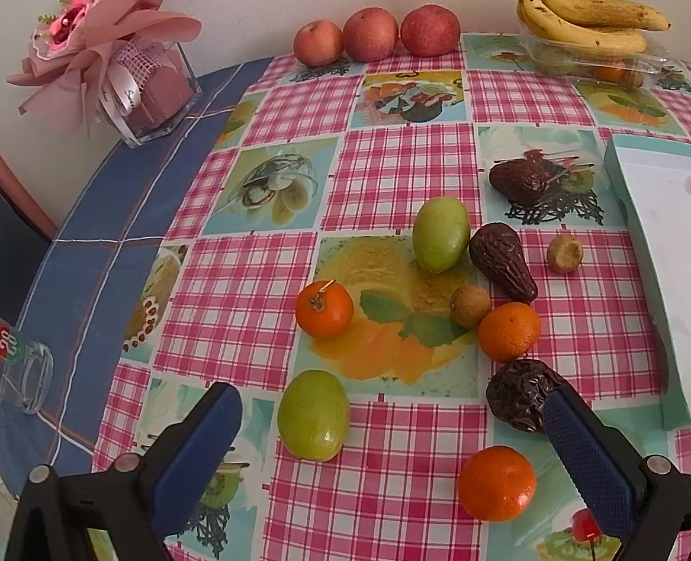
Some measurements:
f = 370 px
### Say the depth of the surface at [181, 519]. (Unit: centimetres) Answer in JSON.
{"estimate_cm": 6.6}

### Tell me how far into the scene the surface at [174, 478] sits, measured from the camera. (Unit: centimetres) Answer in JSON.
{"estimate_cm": 6.7}

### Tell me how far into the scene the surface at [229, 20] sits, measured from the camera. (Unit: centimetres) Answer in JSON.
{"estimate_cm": 46.1}

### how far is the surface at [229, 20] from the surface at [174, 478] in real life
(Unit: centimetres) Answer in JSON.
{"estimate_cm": 63.0}

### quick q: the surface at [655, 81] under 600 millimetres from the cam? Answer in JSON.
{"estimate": true}

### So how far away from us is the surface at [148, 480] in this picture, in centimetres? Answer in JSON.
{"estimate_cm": 6.2}

